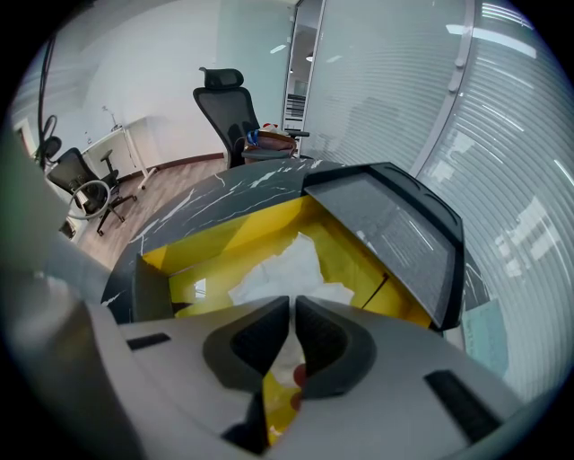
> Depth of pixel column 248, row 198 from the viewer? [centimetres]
It's 22.1 cm away.
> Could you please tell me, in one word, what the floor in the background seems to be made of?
Wood
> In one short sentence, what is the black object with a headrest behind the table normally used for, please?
It is normally used for sitting on, such as while working at a desk.
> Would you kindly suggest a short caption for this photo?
Gripper over an open yellow-lined case in an office
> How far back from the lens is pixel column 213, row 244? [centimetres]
Looks like 13.0 cm.
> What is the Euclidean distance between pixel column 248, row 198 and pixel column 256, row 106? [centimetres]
Close to 185.1 cm.
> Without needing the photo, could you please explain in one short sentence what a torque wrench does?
It tightens a bolt or nut to a chosen amount of turning force.
